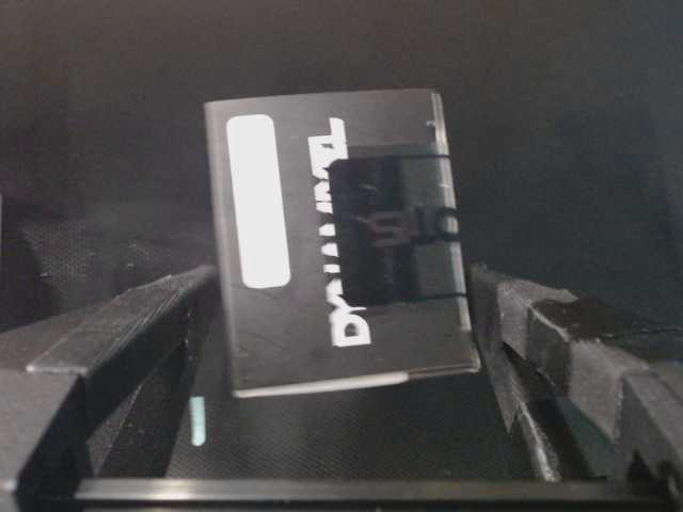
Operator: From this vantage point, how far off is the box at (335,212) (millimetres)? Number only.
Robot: 139
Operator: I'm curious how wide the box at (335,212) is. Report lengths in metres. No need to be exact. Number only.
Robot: 0.05
